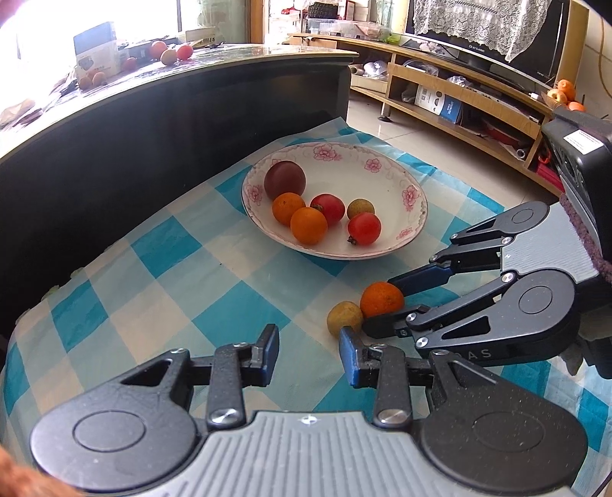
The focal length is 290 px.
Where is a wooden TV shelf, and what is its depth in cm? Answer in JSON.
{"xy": [478, 99], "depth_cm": 77.9}
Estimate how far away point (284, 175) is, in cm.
26.3
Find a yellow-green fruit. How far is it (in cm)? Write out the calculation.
Pixel: (344, 318)
Edges: (327, 325), (361, 312)
Apparent size = √((361 − 327)² + (325 − 312)²) = 36 px
Real size ≈ 2.7 cm
Depth = focal length × real size / apparent size = 290 × 2.7 / 36 = 21.8 cm
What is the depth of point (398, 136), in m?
1.108
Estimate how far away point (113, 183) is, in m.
0.236
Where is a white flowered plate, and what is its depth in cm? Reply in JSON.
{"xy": [386, 180], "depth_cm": 30.5}
